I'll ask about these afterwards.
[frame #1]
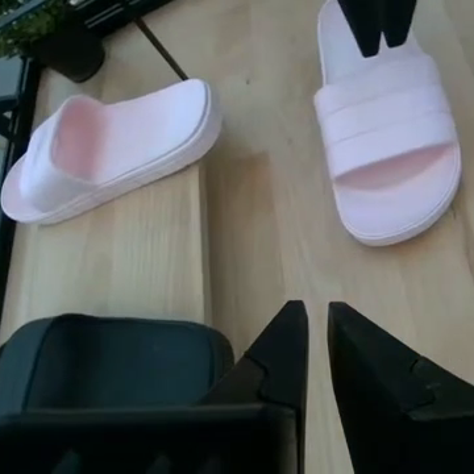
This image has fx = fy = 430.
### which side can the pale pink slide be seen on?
Right

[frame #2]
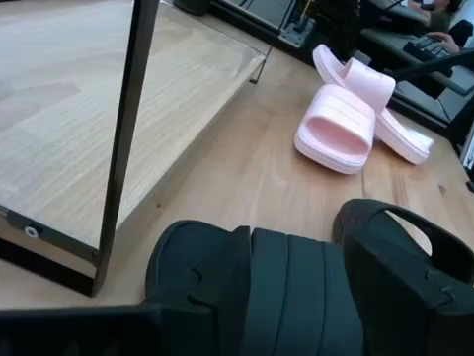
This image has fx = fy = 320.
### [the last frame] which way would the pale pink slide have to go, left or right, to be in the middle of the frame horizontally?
Left

